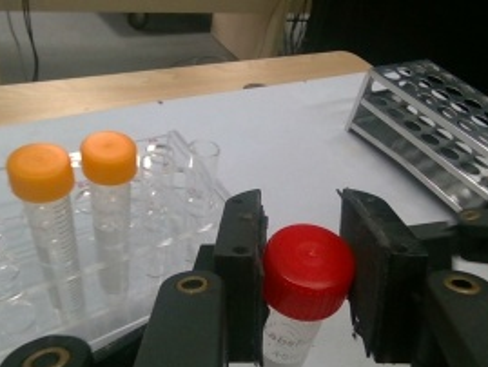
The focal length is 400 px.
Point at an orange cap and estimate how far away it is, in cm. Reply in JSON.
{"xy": [40, 175], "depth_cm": 13.3}
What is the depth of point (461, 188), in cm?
36.2
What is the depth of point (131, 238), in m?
0.188
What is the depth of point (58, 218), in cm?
15.0
